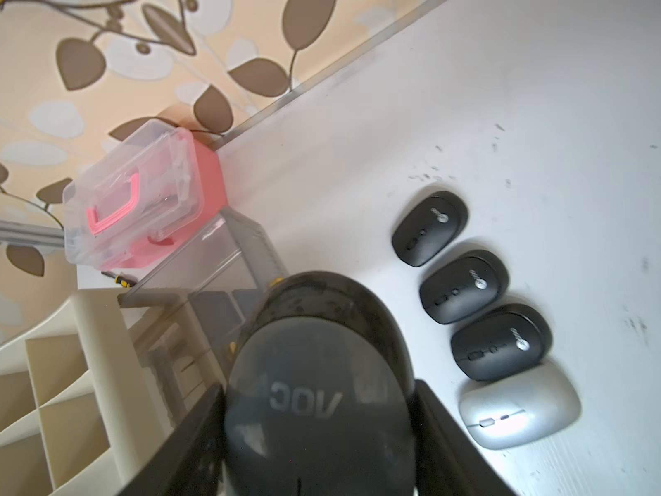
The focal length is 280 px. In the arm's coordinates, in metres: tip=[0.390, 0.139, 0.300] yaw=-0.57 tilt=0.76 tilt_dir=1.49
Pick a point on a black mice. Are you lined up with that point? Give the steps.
Black mice: pixel (433, 222)
Going straight down, the gripper lands at: (311, 403)
Error right in the picture ≈ 0.044 m
Error up in the picture ≈ 0.120 m
Picture right, in the arm's axes = (cos(yaw), sin(yaw)) = (cos(-0.57), sin(-0.57)) = (0.842, -0.540)
Picture up, in the arm's axes = (-sin(yaw), cos(yaw)) = (0.540, 0.842)
Move = error right · picture right + error up · picture up = 0.044 · (0.842, -0.540) + 0.120 · (0.540, 0.842) = (0.102, 0.077) m
Goal = tip + move = (0.390, 0.139) + (0.102, 0.077) = (0.492, 0.216) m
Length of the move = √(0.102² + 0.077²) = 0.128 m
Lined up (within 0.02 m)? 0.128 ≥ 0.02, so no
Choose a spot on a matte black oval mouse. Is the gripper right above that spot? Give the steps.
Matte black oval mouse: pixel (502, 343)
Going straight down, the gripper lands at: (311, 403)
Error right in the picture ≈ 0.100 m
Error up in the picture ≈ -0.005 m, ignoring height (the point only appears above the landing spot because of the viewpoint)
Picture right, in the arm's axes = (cos(yaw), sin(yaw)) = (cos(-0.57), sin(-0.57)) = (0.842, -0.540)
Picture up, in the arm's axes = (-sin(yaw), cos(yaw)) = (0.540, 0.842)
Move = error right · picture right + error up · picture up = 0.100 · (0.842, -0.540) + (-0.005) · (0.540, 0.842) = (0.082, -0.058) m
Goal = tip + move = (0.390, 0.139) + (0.082, -0.058) = (0.472, 0.081) m
Length of the move = √(0.082² + (-0.058)²) = 0.100 m
Lined up (within 0.02 m)? 0.100 ≥ 0.02, so no
